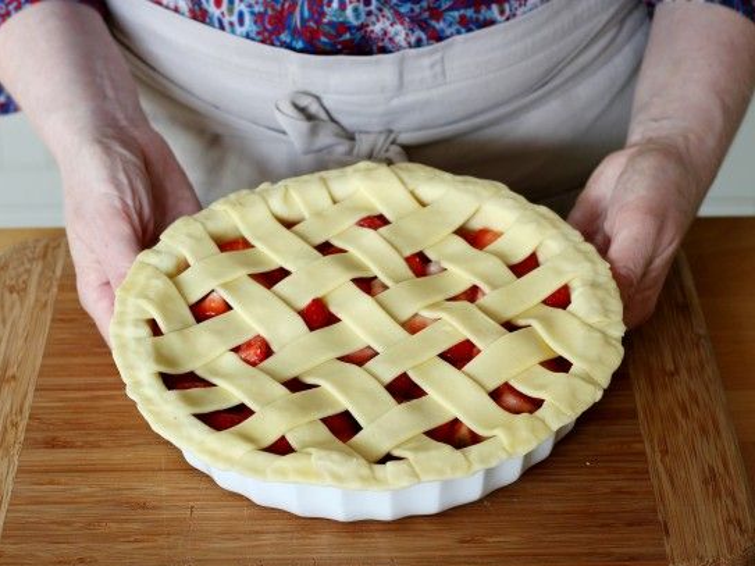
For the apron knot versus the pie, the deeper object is the apron knot.
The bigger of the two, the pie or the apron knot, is the pie.
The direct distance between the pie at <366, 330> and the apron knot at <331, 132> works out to 21 centimeters.
